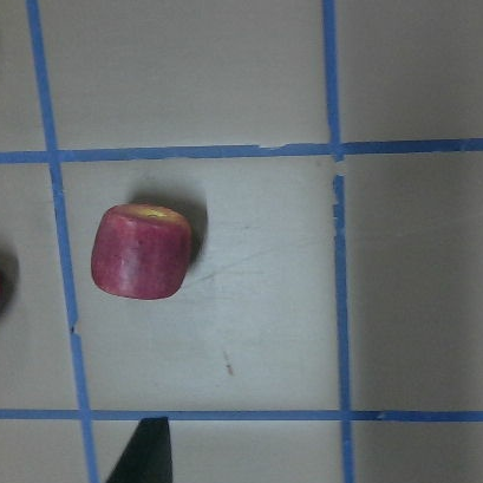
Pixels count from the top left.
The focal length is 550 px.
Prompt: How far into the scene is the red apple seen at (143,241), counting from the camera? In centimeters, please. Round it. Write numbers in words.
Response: forty-one centimetres

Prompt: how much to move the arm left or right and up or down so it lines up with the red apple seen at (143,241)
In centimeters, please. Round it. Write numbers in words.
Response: left: thirteen centimetres and up: two centimetres

